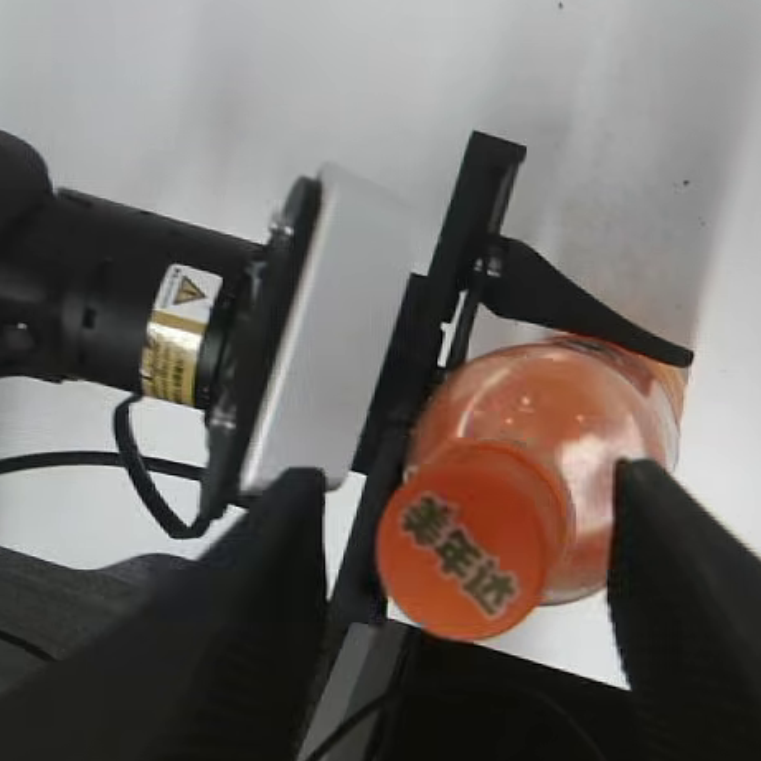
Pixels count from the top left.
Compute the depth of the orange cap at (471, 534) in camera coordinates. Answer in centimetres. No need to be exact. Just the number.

13

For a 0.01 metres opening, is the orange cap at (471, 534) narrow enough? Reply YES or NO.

NO.

